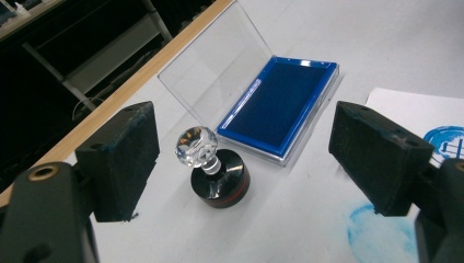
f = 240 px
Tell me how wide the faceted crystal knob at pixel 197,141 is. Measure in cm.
3.0 cm
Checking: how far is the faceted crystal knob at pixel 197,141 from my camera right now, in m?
0.180 m
